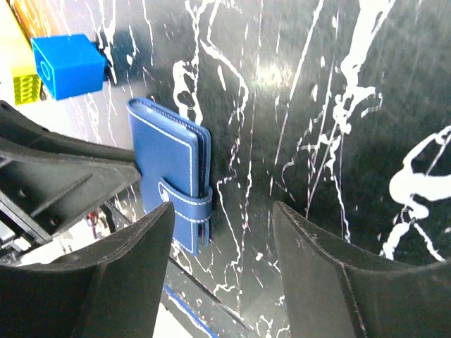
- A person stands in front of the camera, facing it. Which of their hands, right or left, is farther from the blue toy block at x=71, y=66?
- left
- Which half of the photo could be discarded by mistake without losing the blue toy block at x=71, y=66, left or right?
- right
